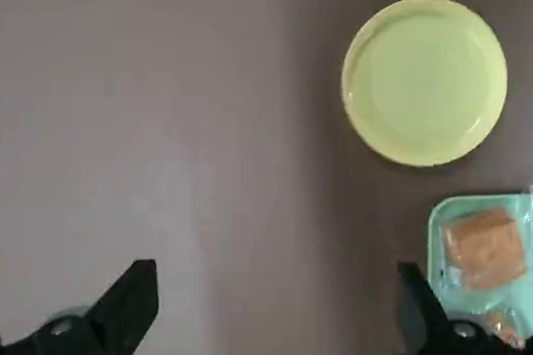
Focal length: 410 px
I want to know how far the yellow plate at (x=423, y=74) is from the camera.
18.1 in

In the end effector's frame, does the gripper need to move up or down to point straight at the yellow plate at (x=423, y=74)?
up

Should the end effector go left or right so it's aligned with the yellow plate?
right

